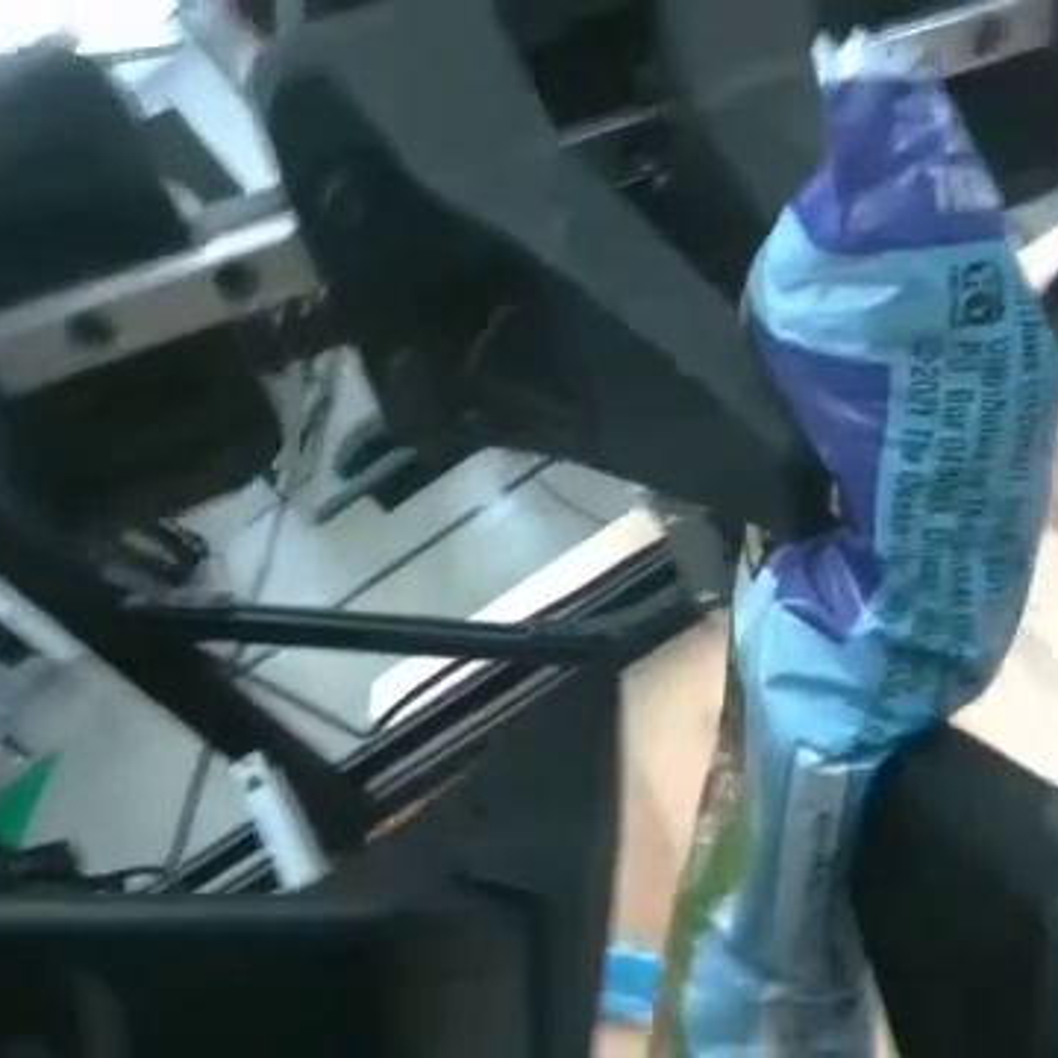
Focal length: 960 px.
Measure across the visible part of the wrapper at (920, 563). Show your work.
Physical size ~ 2.3 cm
Endpoints: (757, 544), (1028, 577)
Size in pixels = sqrt((1028 - 757)**2 + (577 - 544)**2) = 273 px
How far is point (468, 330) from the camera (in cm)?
12.7
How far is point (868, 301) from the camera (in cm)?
7.3
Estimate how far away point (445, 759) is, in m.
0.688
